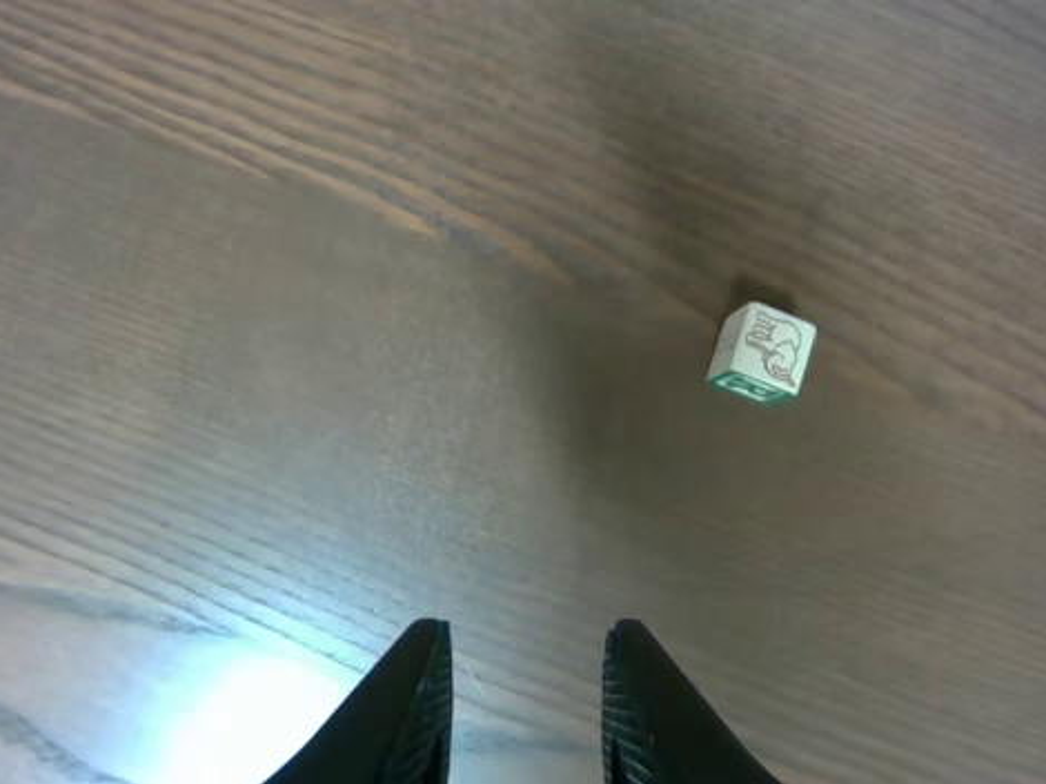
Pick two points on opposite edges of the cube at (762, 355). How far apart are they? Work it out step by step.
Physical size ≈ 3.7 cm
Edges: (749, 396), (778, 310)
Size in pixels = √((778 − 749)² + (396 − 310)²) = 91 px
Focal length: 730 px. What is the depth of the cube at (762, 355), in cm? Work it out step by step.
Depth = focal length × physical size ÷ size in pixels = 730 × 3.7 ÷ 91 = 29.7 cm
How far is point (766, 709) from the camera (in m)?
0.30
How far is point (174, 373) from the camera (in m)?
0.29
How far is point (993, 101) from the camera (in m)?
0.35
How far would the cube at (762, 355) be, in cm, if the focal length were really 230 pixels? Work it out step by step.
Depth = focal length × physical size ÷ size in pixels = 230 × 3.7 ÷ 91 = 9.4 cm
